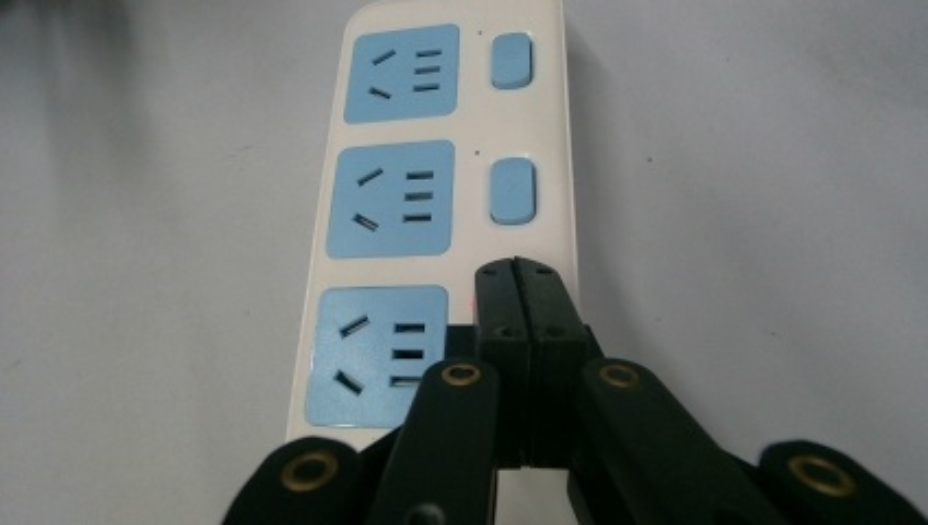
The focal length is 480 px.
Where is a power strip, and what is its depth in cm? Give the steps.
Location: (445, 191)
Edge pixels: (319, 205), (573, 240)
Apparent span = sqrt((573 - 319)^2 + (240 - 205)^2) = 256 px
True span: about 6.9 cm
Depth = focal length * true span / apparent span = 480 * 6.9 / 256 = 12.9 cm
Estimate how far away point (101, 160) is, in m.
0.195
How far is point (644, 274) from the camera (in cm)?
13.8
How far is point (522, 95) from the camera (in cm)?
13.1
